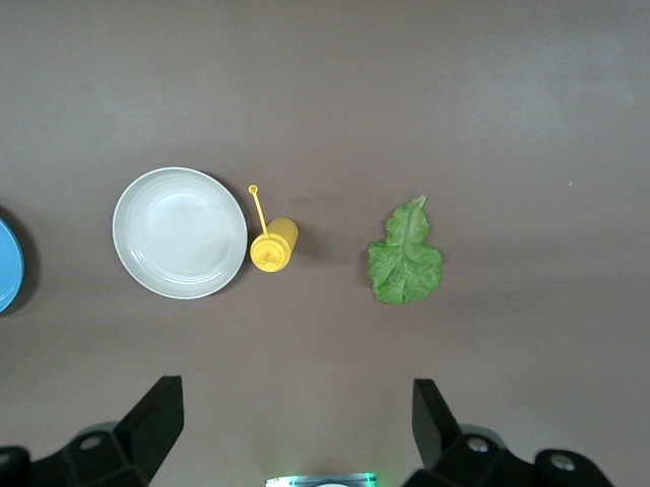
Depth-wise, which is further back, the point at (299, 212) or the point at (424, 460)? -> That would be the point at (299, 212).
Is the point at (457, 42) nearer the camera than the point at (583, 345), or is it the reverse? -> The point at (457, 42) is in front.
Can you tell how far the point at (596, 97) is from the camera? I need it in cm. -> Estimated at 56.2 cm.
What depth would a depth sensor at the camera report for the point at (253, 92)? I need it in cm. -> 55.9 cm or so.
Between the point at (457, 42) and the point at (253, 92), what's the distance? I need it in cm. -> Just about 29.6 cm.
